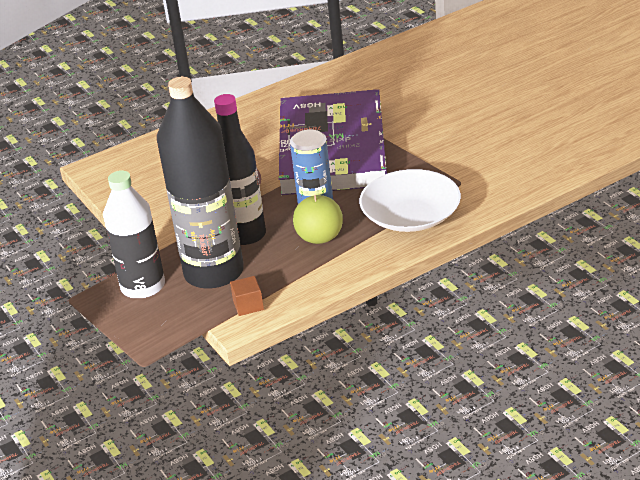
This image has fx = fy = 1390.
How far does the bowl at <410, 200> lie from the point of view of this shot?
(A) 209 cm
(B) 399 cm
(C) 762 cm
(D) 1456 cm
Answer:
(A) 209 cm
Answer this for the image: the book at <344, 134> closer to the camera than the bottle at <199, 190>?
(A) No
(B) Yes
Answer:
(A) No
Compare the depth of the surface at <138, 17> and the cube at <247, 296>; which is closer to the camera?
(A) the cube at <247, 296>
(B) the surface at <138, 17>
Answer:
(A) the cube at <247, 296>
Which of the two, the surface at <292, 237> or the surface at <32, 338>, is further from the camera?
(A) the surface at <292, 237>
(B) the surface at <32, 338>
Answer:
(B) the surface at <32, 338>
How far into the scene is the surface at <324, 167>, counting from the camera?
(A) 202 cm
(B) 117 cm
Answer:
(A) 202 cm
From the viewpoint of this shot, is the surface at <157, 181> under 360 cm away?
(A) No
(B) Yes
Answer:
(B) Yes
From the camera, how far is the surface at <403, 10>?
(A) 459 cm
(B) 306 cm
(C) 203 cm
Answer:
(A) 459 cm
